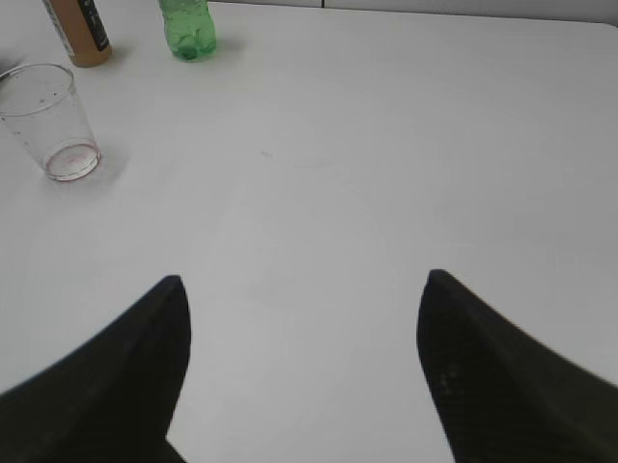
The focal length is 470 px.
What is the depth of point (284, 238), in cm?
40.9
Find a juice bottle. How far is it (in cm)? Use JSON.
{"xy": [77, 34], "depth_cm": 54.6}
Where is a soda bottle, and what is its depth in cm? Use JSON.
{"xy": [188, 29], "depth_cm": 55.1}
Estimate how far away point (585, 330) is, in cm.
35.1
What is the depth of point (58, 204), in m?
0.437
